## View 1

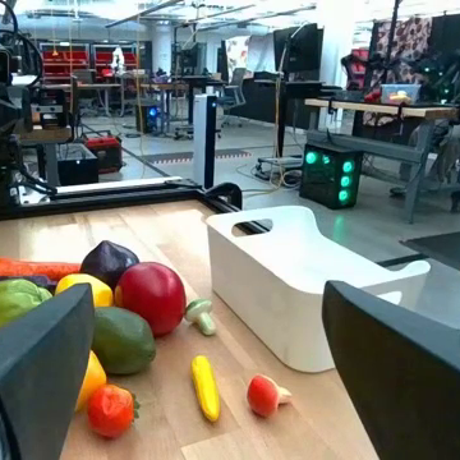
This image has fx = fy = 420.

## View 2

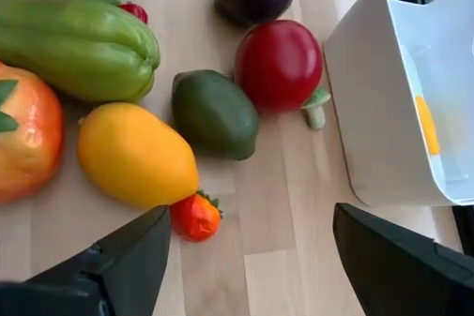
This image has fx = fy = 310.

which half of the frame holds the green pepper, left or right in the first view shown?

left

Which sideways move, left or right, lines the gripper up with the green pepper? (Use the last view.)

left

